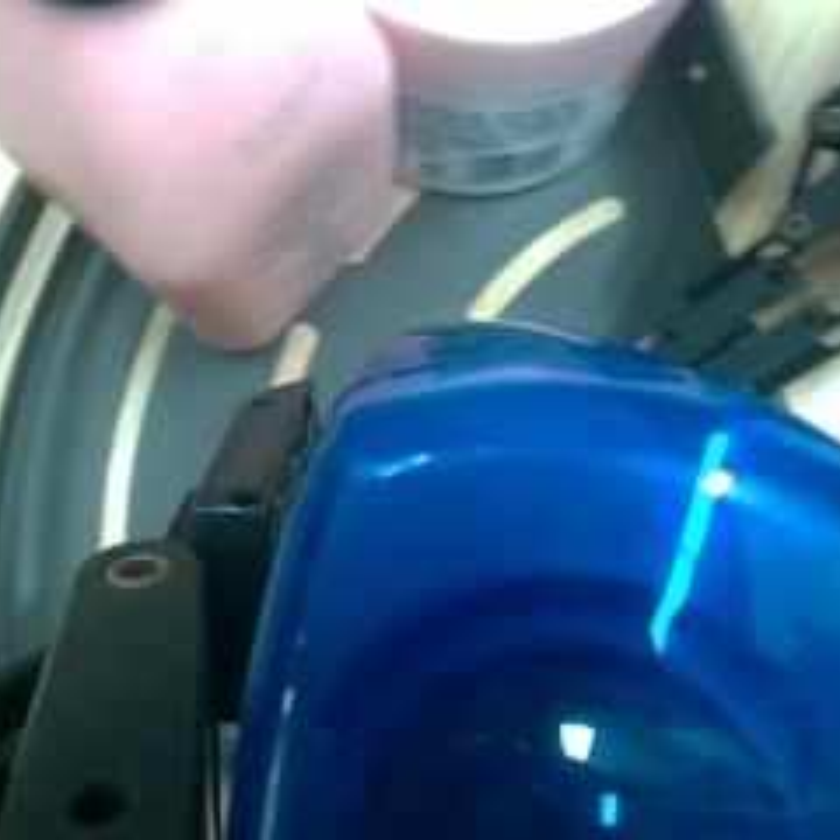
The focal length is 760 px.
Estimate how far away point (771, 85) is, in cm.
22.1
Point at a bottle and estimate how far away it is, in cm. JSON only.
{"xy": [190, 113], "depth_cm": 12.1}
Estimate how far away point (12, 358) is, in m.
0.203
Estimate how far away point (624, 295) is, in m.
0.212
